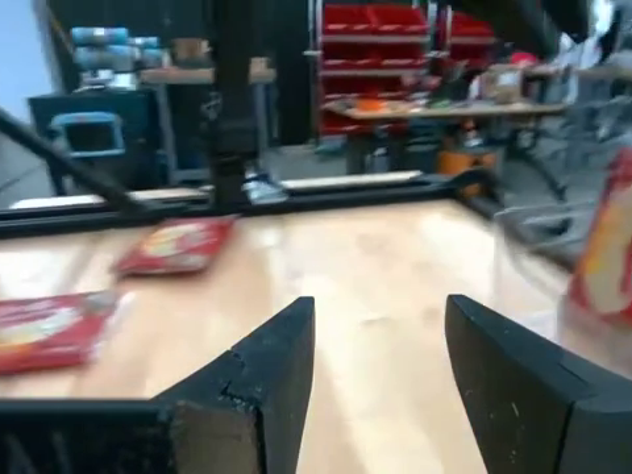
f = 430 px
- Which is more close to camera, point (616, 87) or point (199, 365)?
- That would be point (199, 365).
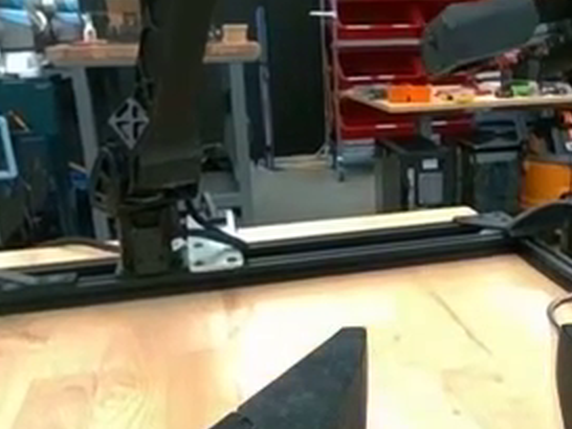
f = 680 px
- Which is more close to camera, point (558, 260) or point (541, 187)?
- That would be point (558, 260).
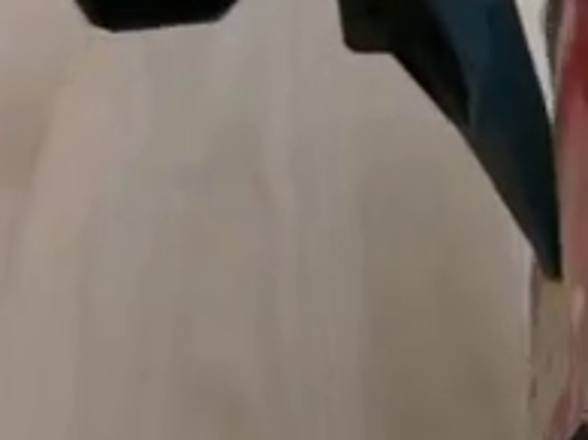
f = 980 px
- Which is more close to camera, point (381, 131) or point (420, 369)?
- That would be point (420, 369).
